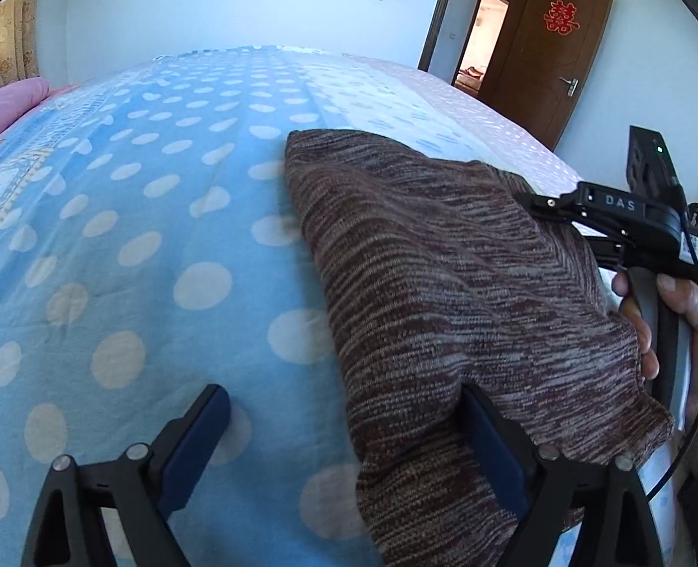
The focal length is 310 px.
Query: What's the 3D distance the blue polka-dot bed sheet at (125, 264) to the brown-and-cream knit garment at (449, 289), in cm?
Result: Around 17.0 cm.
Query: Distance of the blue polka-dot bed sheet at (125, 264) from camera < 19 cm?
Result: Yes.
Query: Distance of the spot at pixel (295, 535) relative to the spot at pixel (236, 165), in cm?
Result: Around 23.8 cm.
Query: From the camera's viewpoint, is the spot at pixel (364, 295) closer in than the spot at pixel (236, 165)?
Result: Yes.
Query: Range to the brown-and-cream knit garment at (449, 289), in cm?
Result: Around 12.0 cm.
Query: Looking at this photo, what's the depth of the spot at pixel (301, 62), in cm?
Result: Around 61.6 cm.
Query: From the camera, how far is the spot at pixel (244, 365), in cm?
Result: Around 11.7 cm.
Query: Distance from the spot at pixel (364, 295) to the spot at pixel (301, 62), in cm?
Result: Around 76.6 cm.
